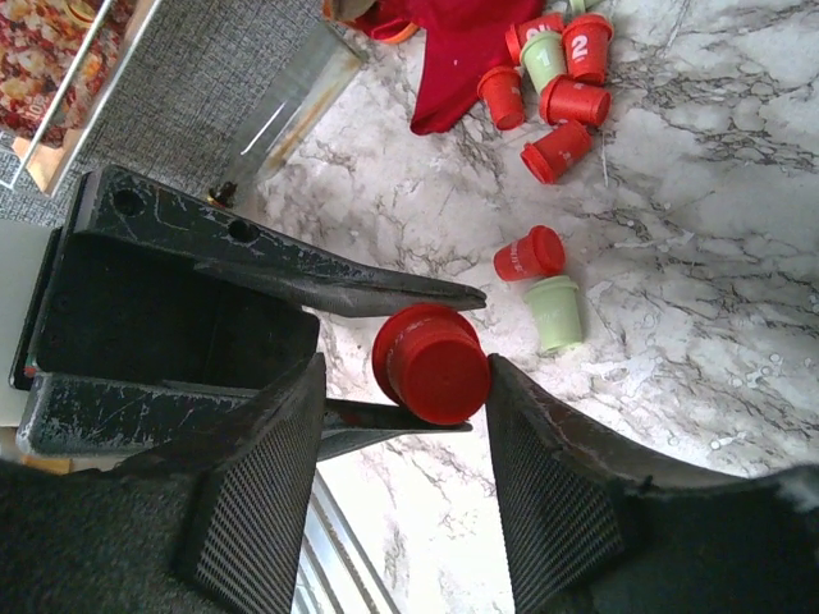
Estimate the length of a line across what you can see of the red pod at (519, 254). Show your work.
Actual size ≈ 4.8 cm
Endpoints: (494, 258), (564, 248)
Apparent size = √((564 − 494)² + (258 − 248)²) = 71 px
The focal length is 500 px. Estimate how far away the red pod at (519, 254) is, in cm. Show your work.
Distance from the camera = focal length × actual size / apparent size = 500 × 4.8 / 71 = 33.8 cm
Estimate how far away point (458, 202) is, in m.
0.43
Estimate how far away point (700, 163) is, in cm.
31.3
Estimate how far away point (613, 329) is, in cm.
31.8
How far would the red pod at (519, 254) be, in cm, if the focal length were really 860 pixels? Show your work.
Distance from the camera = focal length × actual size / apparent size = 860 × 4.8 / 71 = 58.1 cm
